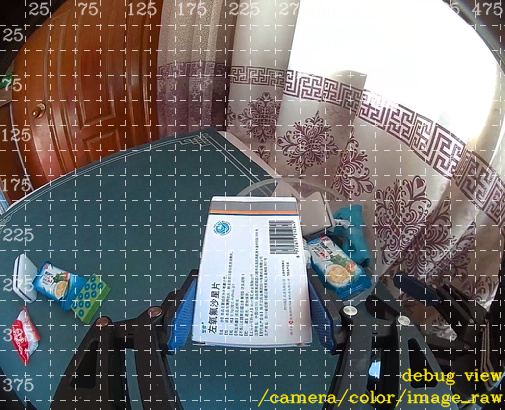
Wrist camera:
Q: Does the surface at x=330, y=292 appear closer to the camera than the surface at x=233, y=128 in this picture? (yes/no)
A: Yes
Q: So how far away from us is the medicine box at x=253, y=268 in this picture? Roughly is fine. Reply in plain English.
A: Along the camera's viewing axis, the medicine box at x=253, y=268 is 11 centimeters out.
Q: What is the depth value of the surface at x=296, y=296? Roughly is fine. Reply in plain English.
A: In this image, the depth of the surface at x=296, y=296 is roughly 10 centimeters.
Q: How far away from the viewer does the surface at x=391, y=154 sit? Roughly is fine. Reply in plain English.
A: The surface at x=391, y=154 sits 21 centimeters from the camera.
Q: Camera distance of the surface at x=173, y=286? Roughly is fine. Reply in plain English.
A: Measured from the camera, the surface at x=173, y=286 is 21 centimeters away.
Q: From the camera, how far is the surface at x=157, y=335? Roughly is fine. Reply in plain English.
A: From the viewpoint of this photo, the surface at x=157, y=335 is 6 centimeters away.
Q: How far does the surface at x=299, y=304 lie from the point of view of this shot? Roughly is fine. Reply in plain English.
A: From where the picture was taken, the surface at x=299, y=304 is about 10 centimeters away.
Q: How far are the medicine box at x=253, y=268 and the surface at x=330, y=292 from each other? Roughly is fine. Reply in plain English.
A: The distance separating the medicine box at x=253, y=268 and the surface at x=330, y=292 is roughly 4 centimeters.
